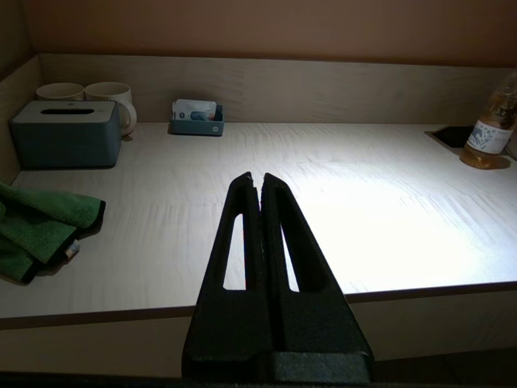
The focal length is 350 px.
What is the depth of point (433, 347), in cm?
52.4
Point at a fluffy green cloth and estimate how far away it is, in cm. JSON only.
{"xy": [29, 221], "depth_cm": 42.6}
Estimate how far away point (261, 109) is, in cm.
82.9
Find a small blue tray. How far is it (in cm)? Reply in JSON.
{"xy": [183, 127], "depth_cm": 75.9}
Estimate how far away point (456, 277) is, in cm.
45.9
